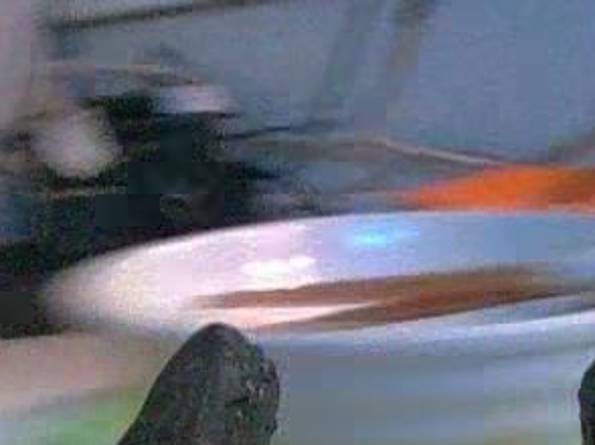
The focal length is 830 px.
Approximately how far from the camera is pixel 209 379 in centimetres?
8.7

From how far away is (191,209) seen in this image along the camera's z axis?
61.5 centimetres

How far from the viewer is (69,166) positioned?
60.6 cm

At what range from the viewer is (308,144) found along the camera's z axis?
0.68 m

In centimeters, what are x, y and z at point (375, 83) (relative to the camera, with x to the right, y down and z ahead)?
(6.1, -10.7, 64.6)

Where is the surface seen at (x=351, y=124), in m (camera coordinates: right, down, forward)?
(0.043, -0.077, 0.662)

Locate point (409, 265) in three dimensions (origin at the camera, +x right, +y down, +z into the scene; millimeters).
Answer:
(37, 15, 268)

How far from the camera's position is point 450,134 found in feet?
2.03

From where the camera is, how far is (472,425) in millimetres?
140

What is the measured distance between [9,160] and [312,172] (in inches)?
9.12

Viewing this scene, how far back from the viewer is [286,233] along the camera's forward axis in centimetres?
27.8

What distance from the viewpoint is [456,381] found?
13.4 centimetres

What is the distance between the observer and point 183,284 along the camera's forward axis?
0.834 ft
